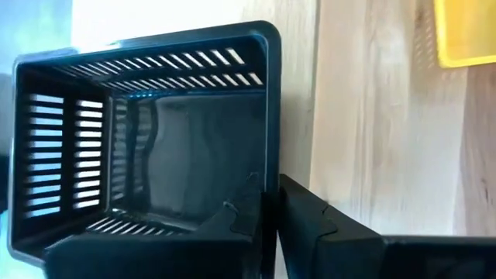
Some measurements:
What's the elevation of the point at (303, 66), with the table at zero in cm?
Around 0.0 cm.
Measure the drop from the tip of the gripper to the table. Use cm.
Around 18.0 cm.
